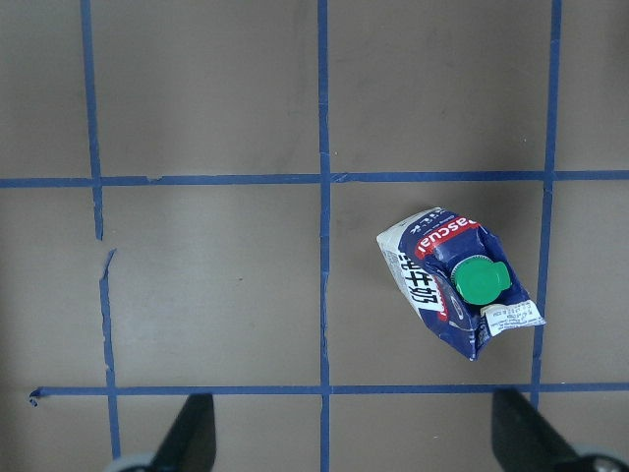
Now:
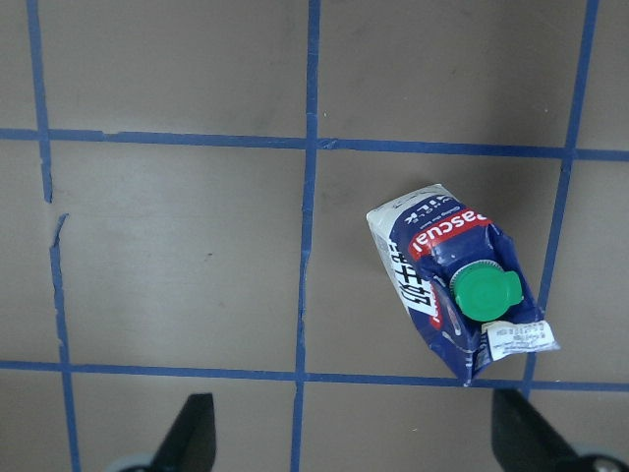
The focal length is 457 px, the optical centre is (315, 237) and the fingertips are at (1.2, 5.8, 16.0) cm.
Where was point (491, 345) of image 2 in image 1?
[489, 324]
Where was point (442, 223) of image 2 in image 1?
[441, 229]
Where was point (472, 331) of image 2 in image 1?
[472, 314]
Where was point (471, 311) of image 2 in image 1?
[470, 297]
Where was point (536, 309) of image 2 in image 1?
[522, 291]
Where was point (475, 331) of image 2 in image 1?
[475, 314]
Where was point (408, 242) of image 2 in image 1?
[414, 247]
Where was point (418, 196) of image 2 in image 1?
[419, 214]
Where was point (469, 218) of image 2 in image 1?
[462, 223]
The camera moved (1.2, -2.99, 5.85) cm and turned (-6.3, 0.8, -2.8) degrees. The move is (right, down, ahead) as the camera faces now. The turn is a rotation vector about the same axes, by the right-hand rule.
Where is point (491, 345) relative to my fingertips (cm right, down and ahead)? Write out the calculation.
Match in image 1: (489, 324)
Lens distortion: small
Without the rotation = (489, 324) rotated by (6.3, -0.8, 2.8) degrees = (476, 281)
Shift in y = 281 - 345 = -64 px
Pixels from centre = 281 - 237 = 44 px
Depth = (focal length · move down - pixels from centre · move ahead) / shift = (457 · (-2.99) - 44 · 5.85) / (-64) = (-1366.43 - 257.4) / (-64) = -1623.83 / (-64) = 25.4 cm
Right of the camera = (x - centre x) · depth / focal length = (491 - 315) · 25.4 / 457 = 9.8 cm
Down from the camera = (y - centre y) · depth / focal length = (345 - 237) · 25.4 / 457 = 6.0 cm
From the fingertips = (right, down, depth) - fingertips = (9.8, 6.0, 25.4) - (1.2, 5.8, 16.0) = (8.6, 0.2, 9.4) cm
Between the fingers? no
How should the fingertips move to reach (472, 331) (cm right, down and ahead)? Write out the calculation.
Match in image 1: (472, 314)
Lens distortion: small
Without the rotation = (472, 314) rotated by (6.3, -0.8, 2.8) degrees = (460, 270)
Shift in y = 270 - 331 = -61 px
Pixels from centre = 270 - 237 = 33 px
Depth = (focal length · move down - pixels from centre · move ahead) / shift = (457 · (-2.99) - 33 · 5.85) / (-61) = (-1366.43 - 193.05) / (-61) = -1559.48 / (-61) = 25.6 cm
Right of the camera = (x - centre x) · depth / focal length = (472 - 315) · 25.6 / 457 = 8.8 cm
Down from the camera = (y - centre y) · depth / focal length = (331 - 237) · 25.6 / 457 = 5.3 cm
From the fingertips = (right, down, depth) - fingertips = (8.8, 5.3, 25.6) - (1.2, 5.8, 16.0) = (7.6, -0.5, 9.6) cm
Between the fingers? no
